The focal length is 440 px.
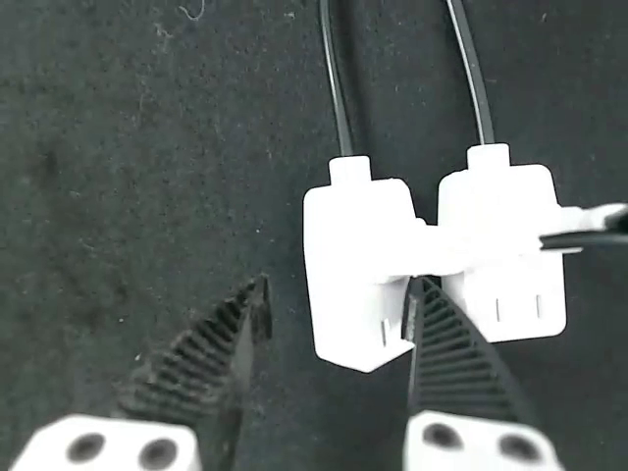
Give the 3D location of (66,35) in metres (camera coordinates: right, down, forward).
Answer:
(-0.066, -0.053, 0.122)

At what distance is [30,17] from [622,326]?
0.657 feet

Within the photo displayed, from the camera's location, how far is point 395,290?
123mm

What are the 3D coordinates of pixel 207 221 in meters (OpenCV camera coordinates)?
(-0.030, -0.002, 0.133)

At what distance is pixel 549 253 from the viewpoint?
4.65 inches

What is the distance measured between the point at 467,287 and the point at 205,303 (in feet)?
0.248

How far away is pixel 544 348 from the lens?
0.475 ft

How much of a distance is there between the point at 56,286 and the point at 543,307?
0.137m

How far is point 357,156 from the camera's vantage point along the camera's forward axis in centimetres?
13.4

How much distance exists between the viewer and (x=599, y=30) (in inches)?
5.39

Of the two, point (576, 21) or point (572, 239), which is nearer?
point (572, 239)

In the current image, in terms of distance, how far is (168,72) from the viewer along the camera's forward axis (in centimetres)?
12.6

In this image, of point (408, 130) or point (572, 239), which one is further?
point (408, 130)

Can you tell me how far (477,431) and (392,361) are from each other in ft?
0.216

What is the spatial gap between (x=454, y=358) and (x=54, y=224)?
11.3 centimetres

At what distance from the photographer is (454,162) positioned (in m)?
0.136

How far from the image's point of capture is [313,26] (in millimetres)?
129

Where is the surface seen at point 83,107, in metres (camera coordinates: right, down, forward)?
(-0.062, -0.034, 0.125)

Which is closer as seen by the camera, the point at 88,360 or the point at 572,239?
the point at 572,239

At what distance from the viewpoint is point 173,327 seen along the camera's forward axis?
0.441 feet

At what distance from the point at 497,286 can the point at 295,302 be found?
0.057 m
